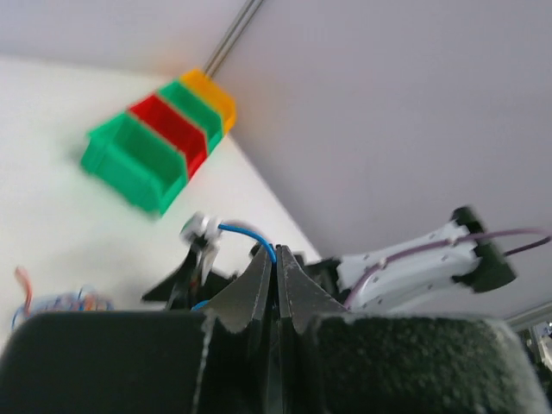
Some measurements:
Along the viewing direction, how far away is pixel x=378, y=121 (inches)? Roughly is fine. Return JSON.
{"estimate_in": 33}
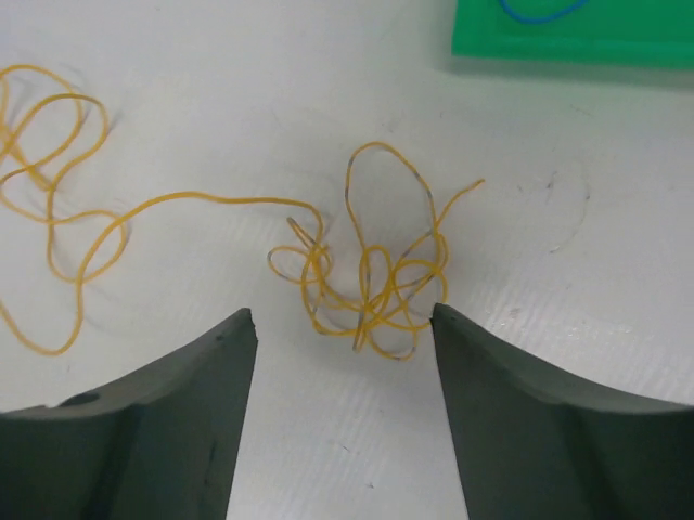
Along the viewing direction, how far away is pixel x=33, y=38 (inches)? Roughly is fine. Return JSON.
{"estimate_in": 9}
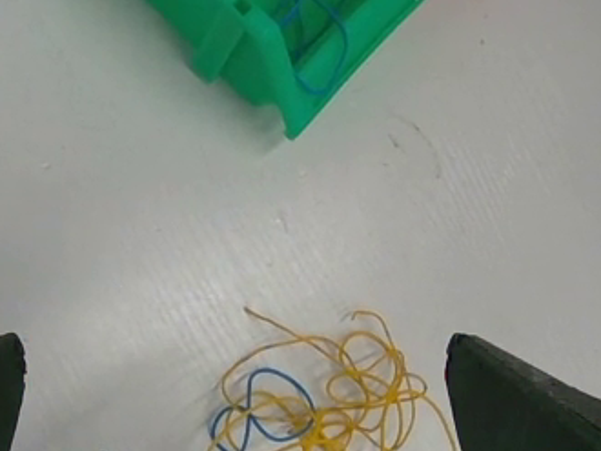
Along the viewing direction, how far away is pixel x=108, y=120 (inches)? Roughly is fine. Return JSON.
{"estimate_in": 14}
